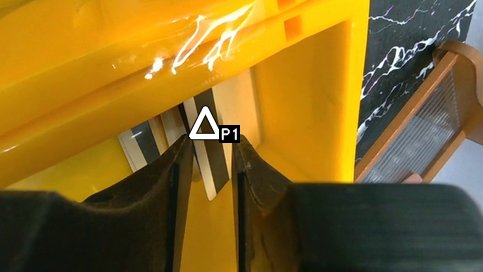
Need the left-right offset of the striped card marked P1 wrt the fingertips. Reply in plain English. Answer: To be in line with the striped card marked P1, the fingertips should slide 0.3 centimetres to the left.
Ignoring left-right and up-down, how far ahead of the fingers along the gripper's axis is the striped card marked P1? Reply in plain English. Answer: Projected onto the approach axis, the distance from the fingertips to the striped card marked P1 comes to 1.2 centimetres.
